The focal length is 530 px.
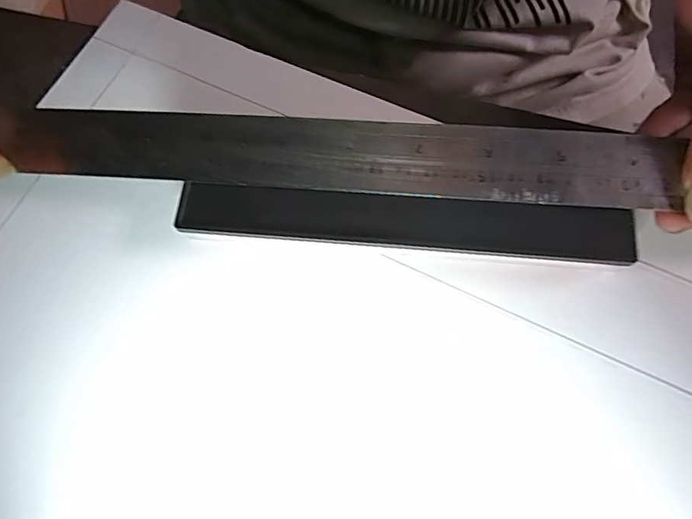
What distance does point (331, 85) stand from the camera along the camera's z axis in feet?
0.756

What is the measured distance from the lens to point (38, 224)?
224mm

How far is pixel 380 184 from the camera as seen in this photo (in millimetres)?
188

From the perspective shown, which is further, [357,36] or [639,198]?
[357,36]

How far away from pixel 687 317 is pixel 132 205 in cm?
21.4

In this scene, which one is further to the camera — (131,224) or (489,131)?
(131,224)

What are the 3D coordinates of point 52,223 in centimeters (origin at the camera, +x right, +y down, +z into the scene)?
(-11.9, -1.7, 22.3)

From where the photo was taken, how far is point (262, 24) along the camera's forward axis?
0.376 metres

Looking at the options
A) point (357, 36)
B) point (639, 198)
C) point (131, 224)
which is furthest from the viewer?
point (357, 36)

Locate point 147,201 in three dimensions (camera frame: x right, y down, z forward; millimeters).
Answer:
(-80, -25, 217)

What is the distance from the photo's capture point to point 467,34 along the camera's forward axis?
0.318 meters

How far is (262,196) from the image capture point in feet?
0.629

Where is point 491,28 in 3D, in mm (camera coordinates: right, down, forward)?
(94, -149, 315)

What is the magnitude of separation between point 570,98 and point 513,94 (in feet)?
0.137

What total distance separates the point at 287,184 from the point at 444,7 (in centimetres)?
18.1

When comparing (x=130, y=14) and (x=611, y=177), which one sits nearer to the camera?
(x=611, y=177)

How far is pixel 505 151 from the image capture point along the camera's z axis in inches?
7.23

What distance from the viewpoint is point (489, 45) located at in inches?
12.87

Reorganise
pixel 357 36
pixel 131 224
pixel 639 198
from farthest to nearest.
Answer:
pixel 357 36, pixel 131 224, pixel 639 198

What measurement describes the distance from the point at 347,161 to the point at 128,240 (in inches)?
3.75

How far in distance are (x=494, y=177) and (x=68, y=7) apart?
3.511ft

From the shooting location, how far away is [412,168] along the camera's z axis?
187 millimetres
